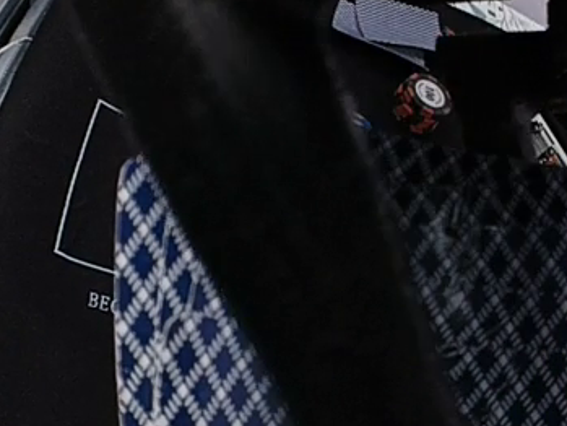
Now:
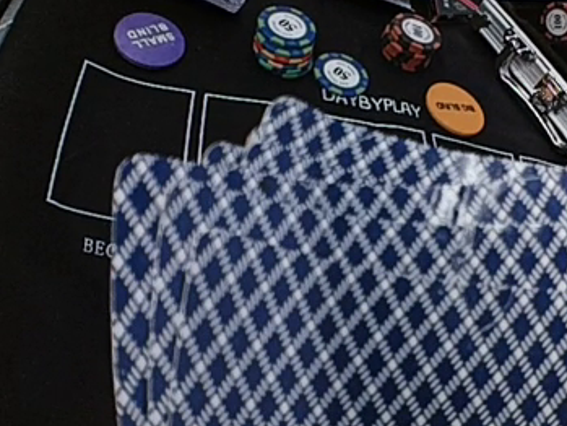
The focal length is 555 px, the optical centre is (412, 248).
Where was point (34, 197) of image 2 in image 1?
[43, 246]
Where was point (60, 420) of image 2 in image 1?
out of view
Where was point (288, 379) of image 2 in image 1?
moved
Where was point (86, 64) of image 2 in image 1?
[100, 103]
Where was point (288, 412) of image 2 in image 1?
moved
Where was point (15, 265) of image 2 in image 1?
[21, 315]
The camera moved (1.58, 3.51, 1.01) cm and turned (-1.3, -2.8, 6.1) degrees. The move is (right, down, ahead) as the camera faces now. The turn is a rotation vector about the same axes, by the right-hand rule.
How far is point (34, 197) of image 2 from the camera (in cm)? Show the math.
Match in image 1: (43, 246)
Lens distortion: too large to triangulate
Estimated depth ≈ 21.9 cm
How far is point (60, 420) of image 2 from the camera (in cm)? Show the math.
Match in image 1: out of view, so can't triangulate
Estimated depth ≈ 19.1 cm
